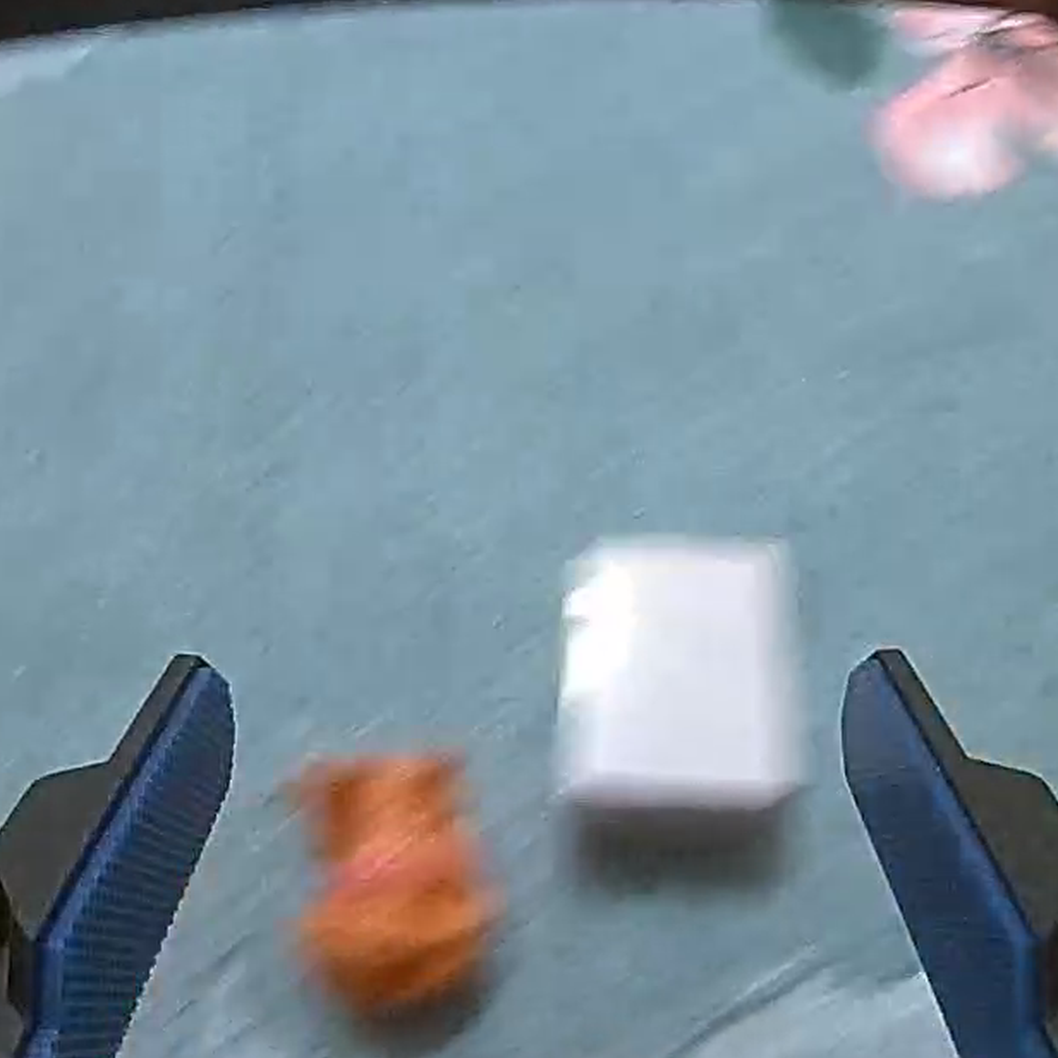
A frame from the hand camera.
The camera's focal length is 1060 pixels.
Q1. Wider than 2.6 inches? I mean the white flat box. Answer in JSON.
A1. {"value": false}

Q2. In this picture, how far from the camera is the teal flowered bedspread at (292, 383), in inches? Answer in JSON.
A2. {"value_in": 9.6}

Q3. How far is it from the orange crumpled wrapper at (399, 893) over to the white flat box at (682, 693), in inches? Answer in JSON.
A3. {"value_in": 2.2}

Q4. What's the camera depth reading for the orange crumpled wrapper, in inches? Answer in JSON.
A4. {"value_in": 5.7}

